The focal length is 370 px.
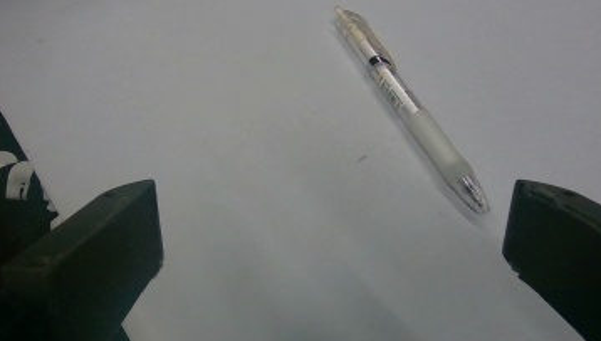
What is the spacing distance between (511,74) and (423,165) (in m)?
0.081

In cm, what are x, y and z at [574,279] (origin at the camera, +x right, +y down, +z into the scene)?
(5.6, 2.2, 7.4)

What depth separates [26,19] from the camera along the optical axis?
0.248 metres

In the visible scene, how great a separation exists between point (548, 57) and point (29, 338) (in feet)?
0.814

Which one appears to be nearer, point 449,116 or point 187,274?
point 187,274

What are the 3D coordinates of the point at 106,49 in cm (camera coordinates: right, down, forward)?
(-12.1, -7.5, 22.6)

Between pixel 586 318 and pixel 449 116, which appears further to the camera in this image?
pixel 449 116

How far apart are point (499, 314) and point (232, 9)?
8.94 inches

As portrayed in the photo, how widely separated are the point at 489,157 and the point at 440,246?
53 millimetres

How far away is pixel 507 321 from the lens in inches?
5.17

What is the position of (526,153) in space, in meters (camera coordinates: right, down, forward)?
(0.105, -0.008, 0.169)

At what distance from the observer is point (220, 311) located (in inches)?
5.45

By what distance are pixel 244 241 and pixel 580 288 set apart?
0.113 meters

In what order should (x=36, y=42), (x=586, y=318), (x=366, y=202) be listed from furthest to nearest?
(x=36, y=42), (x=366, y=202), (x=586, y=318)

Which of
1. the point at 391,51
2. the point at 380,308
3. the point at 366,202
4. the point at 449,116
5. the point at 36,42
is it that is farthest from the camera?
the point at 36,42

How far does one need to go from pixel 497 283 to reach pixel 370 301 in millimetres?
50

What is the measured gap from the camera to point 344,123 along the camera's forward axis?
0.604 ft

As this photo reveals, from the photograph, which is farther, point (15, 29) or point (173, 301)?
point (15, 29)

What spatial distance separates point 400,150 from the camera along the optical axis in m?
0.174

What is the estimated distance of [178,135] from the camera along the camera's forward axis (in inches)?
7.30

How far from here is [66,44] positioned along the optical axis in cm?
23.1

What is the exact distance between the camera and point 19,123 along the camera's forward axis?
195mm

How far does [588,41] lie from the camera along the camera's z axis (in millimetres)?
208
